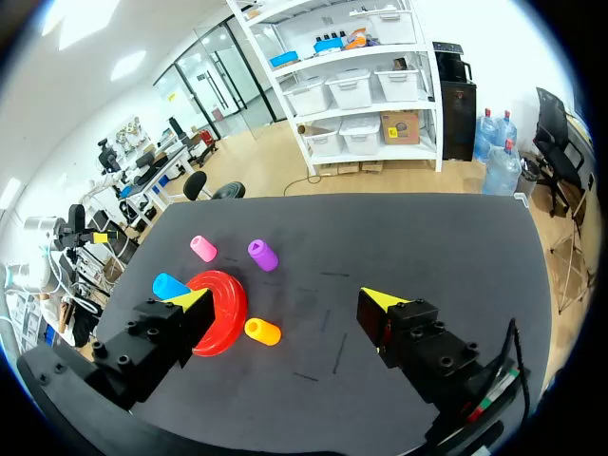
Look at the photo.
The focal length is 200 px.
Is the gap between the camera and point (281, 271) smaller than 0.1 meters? no
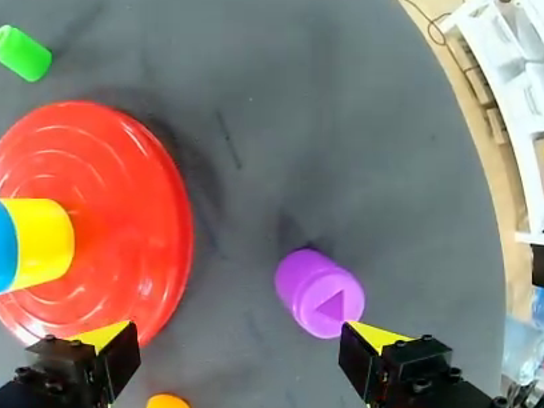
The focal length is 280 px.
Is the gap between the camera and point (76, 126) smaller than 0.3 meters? yes
